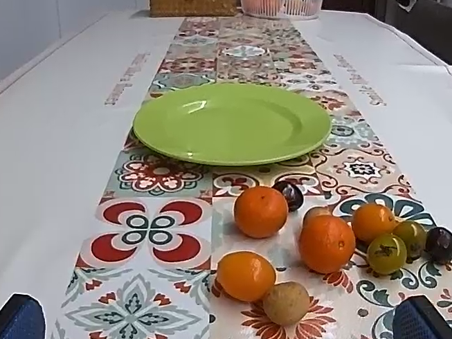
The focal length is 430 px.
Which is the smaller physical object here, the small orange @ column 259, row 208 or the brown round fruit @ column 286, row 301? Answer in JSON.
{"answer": "brown round fruit"}
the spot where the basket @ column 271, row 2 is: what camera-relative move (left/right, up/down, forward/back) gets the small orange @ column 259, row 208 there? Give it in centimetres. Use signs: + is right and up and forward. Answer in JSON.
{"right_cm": 12.0, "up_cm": 52.1, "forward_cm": 82.4}
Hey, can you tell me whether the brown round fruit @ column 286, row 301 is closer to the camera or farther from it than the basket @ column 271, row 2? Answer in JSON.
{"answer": "closer"}
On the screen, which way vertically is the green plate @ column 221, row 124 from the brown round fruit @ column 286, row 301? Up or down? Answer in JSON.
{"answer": "up"}
